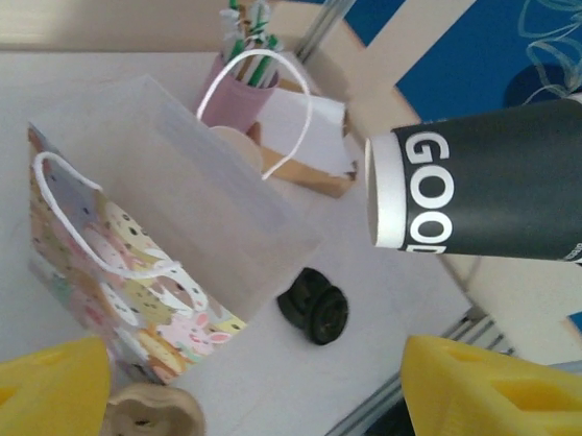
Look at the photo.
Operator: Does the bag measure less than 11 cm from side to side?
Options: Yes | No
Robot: No
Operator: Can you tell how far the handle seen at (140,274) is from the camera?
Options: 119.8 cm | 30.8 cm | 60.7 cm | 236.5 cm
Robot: 30.8 cm
